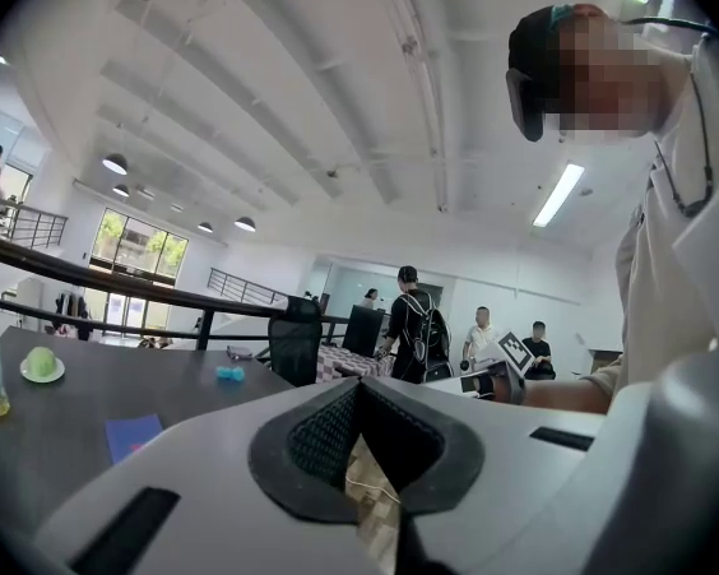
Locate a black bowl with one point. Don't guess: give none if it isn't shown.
none
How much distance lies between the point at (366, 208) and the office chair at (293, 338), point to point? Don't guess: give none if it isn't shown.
Approximately 12.8 feet
